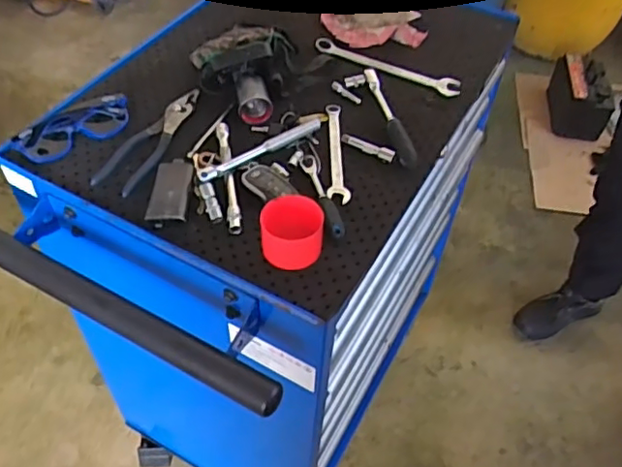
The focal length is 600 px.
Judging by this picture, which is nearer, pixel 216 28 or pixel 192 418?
pixel 216 28

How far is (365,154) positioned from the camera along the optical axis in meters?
0.763

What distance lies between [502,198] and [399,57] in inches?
48.23

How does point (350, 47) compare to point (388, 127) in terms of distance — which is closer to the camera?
point (388, 127)

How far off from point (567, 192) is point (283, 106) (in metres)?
1.548

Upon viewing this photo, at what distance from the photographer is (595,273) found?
5.246ft

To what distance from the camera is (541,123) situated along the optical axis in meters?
2.376

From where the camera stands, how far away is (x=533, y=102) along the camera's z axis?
2.455 m

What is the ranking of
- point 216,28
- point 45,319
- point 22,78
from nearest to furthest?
1. point 216,28
2. point 45,319
3. point 22,78

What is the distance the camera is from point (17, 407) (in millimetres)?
1503

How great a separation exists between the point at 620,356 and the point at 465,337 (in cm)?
41.4

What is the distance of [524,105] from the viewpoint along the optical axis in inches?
96.69

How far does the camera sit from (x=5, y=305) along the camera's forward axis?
66.94 inches

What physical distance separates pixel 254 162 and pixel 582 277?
1.223 meters

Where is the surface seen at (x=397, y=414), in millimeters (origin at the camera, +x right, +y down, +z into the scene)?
(219, 455, 1521)

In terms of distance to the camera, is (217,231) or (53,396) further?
(53,396)

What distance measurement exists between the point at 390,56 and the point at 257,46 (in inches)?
9.37

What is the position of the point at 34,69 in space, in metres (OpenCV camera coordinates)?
(-1.125, -0.668, 2.450)

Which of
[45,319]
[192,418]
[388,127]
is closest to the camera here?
[388,127]

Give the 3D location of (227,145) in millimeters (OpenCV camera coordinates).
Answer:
(-105, -110, 752)

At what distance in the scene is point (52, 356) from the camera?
162.8cm

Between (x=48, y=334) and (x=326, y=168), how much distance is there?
1.234 metres

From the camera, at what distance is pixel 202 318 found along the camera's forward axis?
2.389 ft
